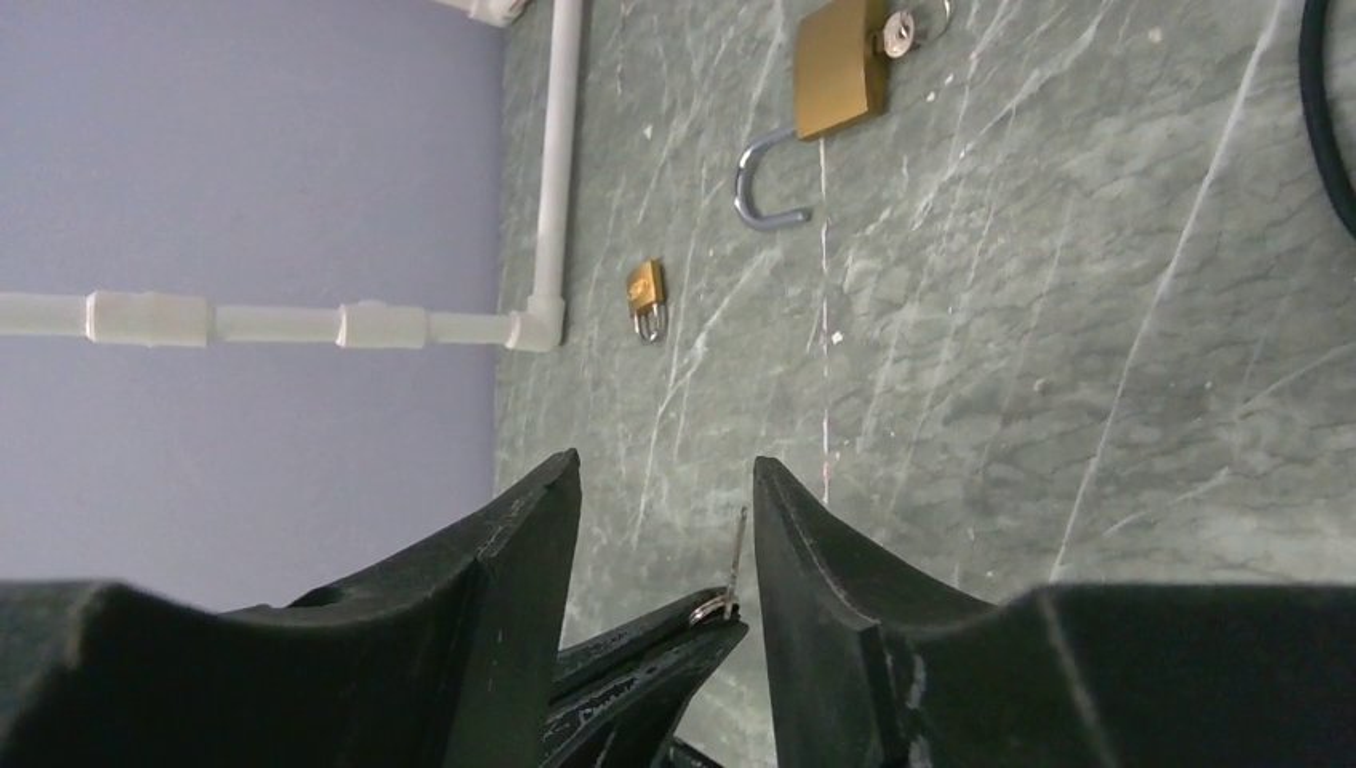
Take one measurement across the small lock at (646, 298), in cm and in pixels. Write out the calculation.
Physical span ≈ 5.8 cm
Edge pixels: (642, 264), (653, 343)
Apparent span = √((653 − 642)² + (343 − 264)²) = 80 px
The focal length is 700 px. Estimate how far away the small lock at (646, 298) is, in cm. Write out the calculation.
Depth = focal length × physical span / apparent span = 700 × 5.8 / 80 = 50.8 cm
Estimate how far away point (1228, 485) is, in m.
0.220
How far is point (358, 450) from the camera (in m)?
0.716
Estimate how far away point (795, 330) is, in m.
0.387
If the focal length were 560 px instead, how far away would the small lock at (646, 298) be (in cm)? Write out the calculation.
Depth = focal length × physical span / apparent span = 560 × 5.8 / 80 = 40.6 cm
